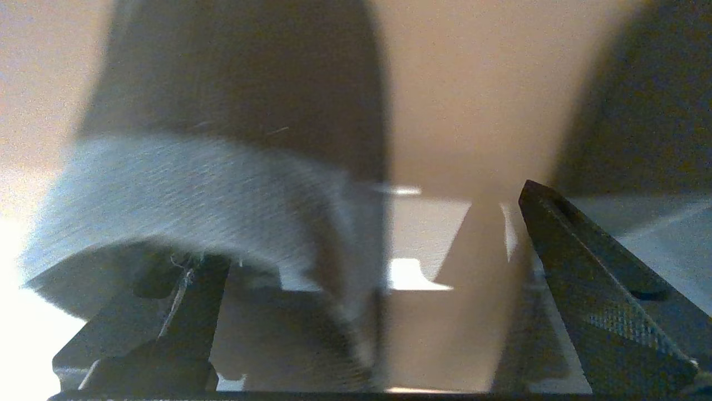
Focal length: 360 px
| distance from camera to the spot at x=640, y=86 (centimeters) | 14.3 |
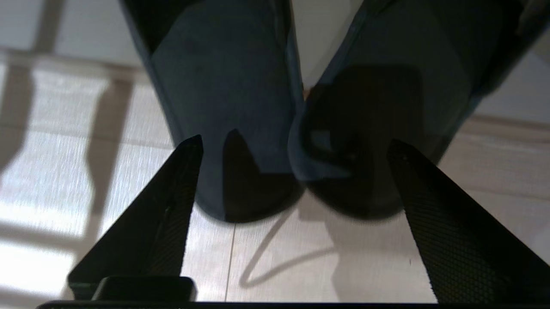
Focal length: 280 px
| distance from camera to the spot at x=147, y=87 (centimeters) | 24.3 |
